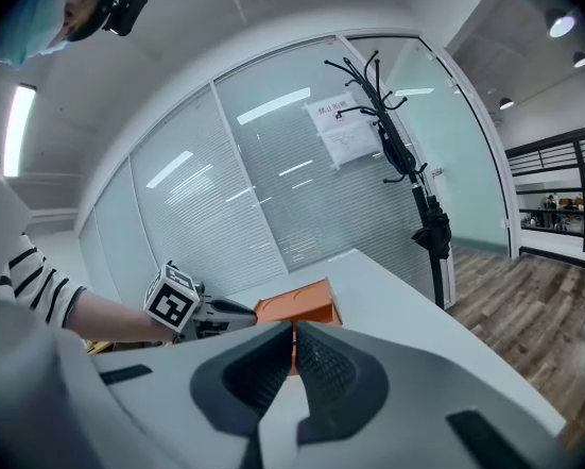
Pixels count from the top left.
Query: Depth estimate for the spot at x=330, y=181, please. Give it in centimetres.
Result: Looks like 95 centimetres.
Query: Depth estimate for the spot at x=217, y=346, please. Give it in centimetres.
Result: Looks like 7 centimetres.
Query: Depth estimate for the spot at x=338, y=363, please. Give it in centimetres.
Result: Looks like 6 centimetres.
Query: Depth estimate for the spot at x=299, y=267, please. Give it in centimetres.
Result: Looks like 103 centimetres.
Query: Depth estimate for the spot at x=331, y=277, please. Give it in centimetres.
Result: Looks like 69 centimetres.
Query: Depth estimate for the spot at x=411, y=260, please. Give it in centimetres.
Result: Looks like 93 centimetres.
